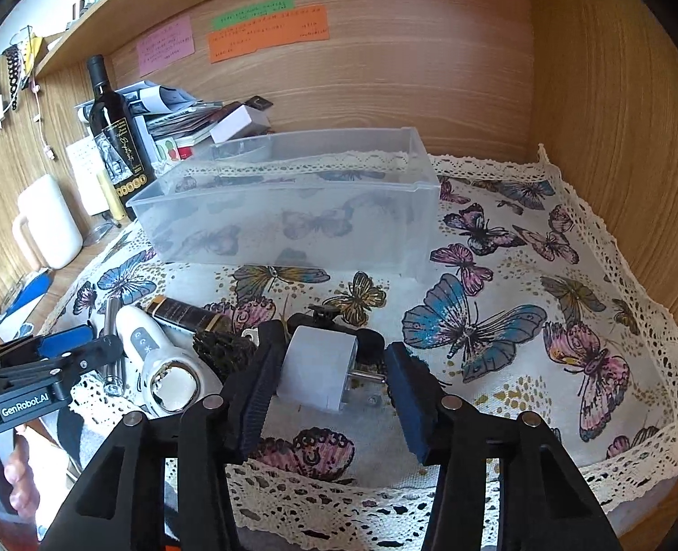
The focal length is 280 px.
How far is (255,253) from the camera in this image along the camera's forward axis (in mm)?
213

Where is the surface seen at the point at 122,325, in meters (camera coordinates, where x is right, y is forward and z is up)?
(-0.166, 0.163, -0.037)

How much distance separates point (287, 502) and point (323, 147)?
0.32 m

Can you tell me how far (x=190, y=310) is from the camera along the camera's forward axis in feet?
0.59

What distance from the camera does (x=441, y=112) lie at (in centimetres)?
35.3

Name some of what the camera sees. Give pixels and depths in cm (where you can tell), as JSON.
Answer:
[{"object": "black spiky clip", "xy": [225, 348], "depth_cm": 13.8}, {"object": "gold cap", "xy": [219, 323], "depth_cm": 16.9}, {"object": "white plug adapter", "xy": [315, 371], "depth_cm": 11.2}, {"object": "clear plastic bin", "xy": [292, 208]}]

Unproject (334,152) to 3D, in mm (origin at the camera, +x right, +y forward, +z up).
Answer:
(-5, 301, 142)

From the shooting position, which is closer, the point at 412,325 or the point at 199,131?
the point at 412,325

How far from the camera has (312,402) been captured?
10.7cm

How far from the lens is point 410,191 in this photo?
0.15m

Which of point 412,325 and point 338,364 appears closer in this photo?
point 338,364

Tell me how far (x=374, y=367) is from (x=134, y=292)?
0.752 ft

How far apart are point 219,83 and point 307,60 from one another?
0.530 feet

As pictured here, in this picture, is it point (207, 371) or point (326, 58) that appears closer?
point (207, 371)

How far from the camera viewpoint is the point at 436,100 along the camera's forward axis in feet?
1.12

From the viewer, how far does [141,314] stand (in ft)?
0.56

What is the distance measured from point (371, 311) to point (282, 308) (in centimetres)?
6.0

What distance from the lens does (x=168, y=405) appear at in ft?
0.34
